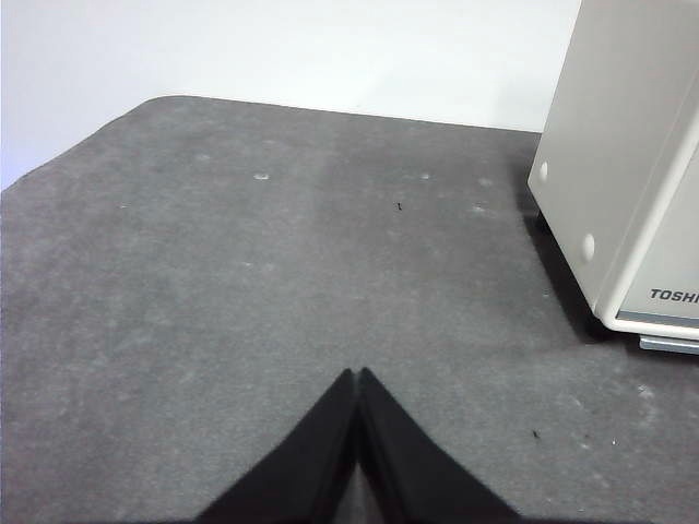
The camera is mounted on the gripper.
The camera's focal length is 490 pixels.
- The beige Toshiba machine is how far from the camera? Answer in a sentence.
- That's 29.7 centimetres.
